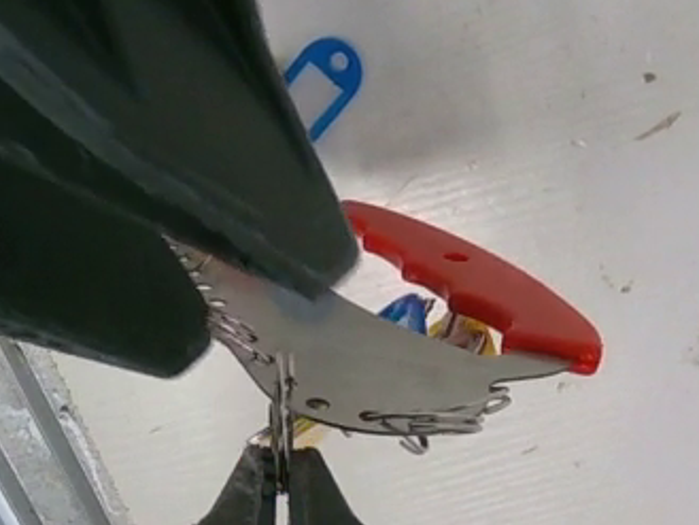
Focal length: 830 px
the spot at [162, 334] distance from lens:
11.5 cm.
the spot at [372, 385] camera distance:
14.8 cm.
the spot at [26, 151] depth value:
7.6 cm.
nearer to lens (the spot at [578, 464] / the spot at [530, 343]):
The spot at [530, 343].
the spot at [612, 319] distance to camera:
30.8 cm.
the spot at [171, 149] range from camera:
8.3 cm.
